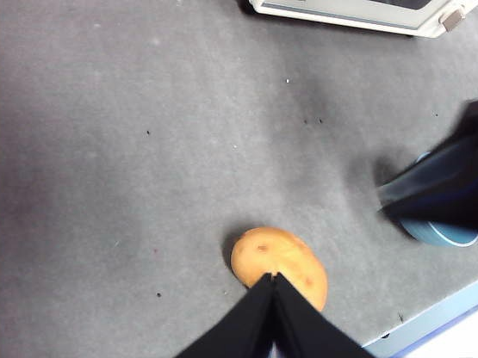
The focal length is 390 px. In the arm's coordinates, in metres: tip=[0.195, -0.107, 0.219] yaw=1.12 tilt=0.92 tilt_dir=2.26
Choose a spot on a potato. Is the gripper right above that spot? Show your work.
Potato: at (264, 249)
Where the gripper would land: (138, 356)
Gap right in the picture ≈ 0.084 m
Gap up in the picture ≈ 0.084 m
Picture right, in the arm's axes = (cos(yaw), sin(yaw)) = (cos(1.12), sin(1.12)) = (0.436, 0.900)
Picture up, in the arm's axes = (-sin(yaw), cos(yaw)) = (-0.900, 0.436)
Move = gap right * picture right + gap up * picture up = 0.084 * (0.436, 0.900) + 0.084 * (-0.900, 0.436) = (-0.039, 0.112) m
New position = tip + move = (0.195, -0.107) + (-0.039, 0.112) = (0.156, 0.005) m
Distance to move = sqrt((-0.039)^2 + 0.112^2) = 0.119 m
Lined up (within 0.02 m)? 0.119 >= 0.02, so no
